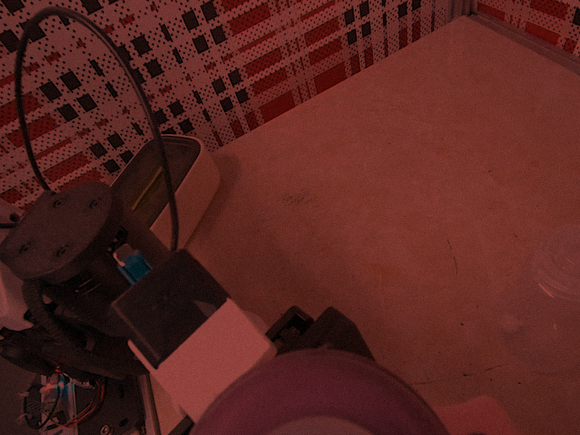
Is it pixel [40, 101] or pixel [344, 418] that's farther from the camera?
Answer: Pixel [40, 101] is farther.
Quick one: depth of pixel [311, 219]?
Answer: It's 52.3 cm away.
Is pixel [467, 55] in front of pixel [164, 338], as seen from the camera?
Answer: No.
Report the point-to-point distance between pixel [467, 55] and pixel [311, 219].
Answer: About 40.0 cm, straight-line.
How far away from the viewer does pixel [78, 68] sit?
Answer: Its depth is about 57.5 cm.
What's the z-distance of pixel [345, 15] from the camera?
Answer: Depth: 69.9 cm.
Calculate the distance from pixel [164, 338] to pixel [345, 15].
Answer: 69.7 cm
